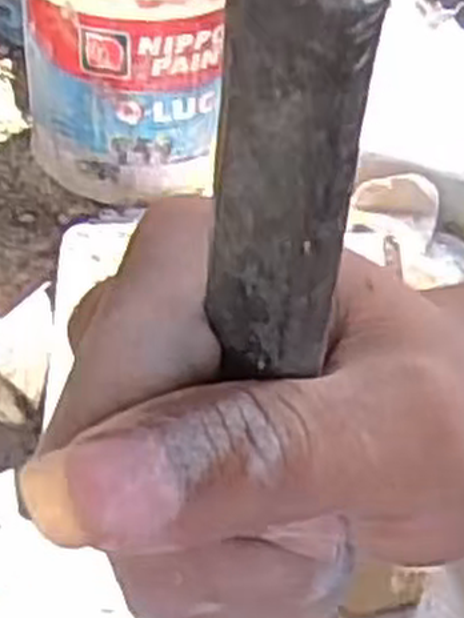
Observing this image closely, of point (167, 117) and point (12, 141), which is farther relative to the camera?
point (12, 141)

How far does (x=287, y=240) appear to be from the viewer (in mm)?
144

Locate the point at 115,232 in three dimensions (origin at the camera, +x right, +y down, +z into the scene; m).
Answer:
(-0.075, -0.049, 0.668)

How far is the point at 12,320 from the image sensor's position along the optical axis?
0.659 m

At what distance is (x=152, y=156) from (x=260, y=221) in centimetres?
63.4

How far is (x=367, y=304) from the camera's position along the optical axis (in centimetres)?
18.0

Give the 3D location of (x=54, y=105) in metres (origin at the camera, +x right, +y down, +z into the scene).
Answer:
(-0.131, -0.150, 0.771)

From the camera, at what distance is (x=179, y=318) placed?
16.5cm

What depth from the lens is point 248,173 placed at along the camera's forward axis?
0.144m

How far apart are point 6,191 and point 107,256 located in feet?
0.625

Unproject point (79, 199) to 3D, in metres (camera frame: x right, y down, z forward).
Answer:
(-0.118, -0.085, 0.805)

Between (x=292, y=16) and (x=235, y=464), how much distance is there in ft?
0.202

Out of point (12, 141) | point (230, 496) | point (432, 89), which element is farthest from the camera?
point (432, 89)

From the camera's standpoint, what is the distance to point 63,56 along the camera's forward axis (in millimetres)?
728

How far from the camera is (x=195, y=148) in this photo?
775mm

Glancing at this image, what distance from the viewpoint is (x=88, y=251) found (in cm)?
66.0

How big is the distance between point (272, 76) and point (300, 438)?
52 millimetres

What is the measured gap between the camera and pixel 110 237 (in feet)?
2.185

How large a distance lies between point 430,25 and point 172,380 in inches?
35.58

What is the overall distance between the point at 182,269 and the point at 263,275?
0.021 meters

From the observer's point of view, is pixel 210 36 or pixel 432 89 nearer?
pixel 210 36

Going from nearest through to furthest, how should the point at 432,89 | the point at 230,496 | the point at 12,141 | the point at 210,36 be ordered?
the point at 230,496, the point at 210,36, the point at 12,141, the point at 432,89
